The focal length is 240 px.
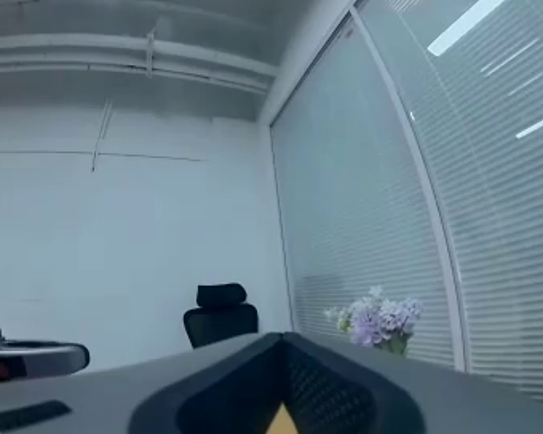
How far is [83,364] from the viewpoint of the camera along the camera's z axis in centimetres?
18.2

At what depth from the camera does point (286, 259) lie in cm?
149.7

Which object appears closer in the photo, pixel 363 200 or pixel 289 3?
pixel 363 200

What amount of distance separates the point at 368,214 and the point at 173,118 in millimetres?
1620

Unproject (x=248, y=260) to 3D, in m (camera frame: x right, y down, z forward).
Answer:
(-0.158, 0.298, 1.613)

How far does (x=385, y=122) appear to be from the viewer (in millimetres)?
784

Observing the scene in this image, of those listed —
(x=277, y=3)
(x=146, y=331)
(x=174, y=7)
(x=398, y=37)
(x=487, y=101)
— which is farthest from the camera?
(x=277, y=3)

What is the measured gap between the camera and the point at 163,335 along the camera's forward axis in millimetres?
1303

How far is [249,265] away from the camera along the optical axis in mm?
1608

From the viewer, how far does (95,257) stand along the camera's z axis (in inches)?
51.44

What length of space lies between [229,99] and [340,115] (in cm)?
131.1

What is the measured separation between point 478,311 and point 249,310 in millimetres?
1278

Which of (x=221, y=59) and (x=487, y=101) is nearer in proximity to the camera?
(x=487, y=101)

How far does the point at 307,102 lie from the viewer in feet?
4.156

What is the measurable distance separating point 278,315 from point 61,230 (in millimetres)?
1501

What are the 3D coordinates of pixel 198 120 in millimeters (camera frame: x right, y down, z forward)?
(-584, -769, 1815)

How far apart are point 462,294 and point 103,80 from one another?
2595mm

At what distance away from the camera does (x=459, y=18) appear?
46.2 centimetres

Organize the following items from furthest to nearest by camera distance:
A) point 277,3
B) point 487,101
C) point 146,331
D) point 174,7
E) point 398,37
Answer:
point 277,3, point 174,7, point 146,331, point 398,37, point 487,101

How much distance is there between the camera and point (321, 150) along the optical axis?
1.157m

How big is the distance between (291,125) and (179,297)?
1272 millimetres

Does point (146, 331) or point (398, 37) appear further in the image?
point (146, 331)

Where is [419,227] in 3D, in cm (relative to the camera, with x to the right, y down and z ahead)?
(45.9, 3.3, 67.2)
